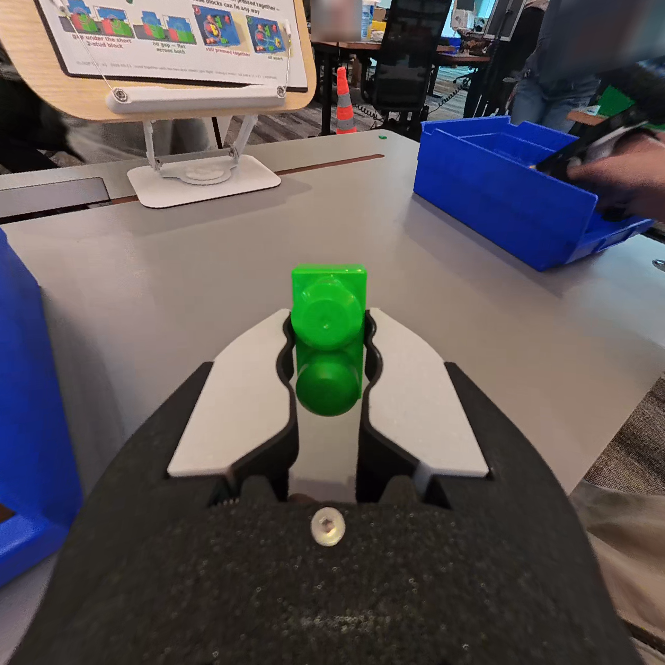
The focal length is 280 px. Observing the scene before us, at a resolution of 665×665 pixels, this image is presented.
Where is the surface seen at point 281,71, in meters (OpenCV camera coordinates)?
(-0.071, -0.362, 0.387)

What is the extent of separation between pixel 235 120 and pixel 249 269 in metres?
3.932

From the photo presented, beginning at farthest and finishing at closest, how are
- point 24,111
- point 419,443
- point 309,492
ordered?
point 24,111
point 309,492
point 419,443

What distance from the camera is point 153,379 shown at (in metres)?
0.230

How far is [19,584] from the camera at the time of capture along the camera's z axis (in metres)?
0.147

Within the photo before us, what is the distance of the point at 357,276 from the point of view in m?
0.114

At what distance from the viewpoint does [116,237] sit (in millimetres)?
358

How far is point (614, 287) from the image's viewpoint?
0.356m

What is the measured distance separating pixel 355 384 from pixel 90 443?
0.668 ft

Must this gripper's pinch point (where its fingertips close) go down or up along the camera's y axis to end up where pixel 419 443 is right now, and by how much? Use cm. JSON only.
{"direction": "down", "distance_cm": 3.6}

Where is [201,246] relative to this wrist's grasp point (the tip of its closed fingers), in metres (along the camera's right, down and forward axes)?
(-0.167, -0.101, 0.214)

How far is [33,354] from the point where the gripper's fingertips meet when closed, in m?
0.216

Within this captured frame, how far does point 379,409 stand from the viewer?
7.6cm

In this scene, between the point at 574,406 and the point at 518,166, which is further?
the point at 518,166

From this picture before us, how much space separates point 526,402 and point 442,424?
0.722 ft

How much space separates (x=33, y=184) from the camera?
434 millimetres

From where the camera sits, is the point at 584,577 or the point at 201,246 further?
the point at 201,246

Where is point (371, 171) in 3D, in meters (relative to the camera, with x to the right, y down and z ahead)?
(0.078, -0.325, 0.564)

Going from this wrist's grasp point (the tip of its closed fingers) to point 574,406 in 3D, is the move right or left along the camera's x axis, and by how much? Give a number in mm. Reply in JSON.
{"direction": "right", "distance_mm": 208}

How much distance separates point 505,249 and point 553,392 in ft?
0.764

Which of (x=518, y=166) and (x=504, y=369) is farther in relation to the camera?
(x=518, y=166)

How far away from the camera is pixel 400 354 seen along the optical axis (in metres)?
0.096

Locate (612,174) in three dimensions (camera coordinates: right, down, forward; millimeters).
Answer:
(344, -194, 343)

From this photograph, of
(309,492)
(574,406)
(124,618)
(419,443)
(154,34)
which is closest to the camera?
(124,618)

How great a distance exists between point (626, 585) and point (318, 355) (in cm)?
25.5

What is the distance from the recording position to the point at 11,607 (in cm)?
14.1

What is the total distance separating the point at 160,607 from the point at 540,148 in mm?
679
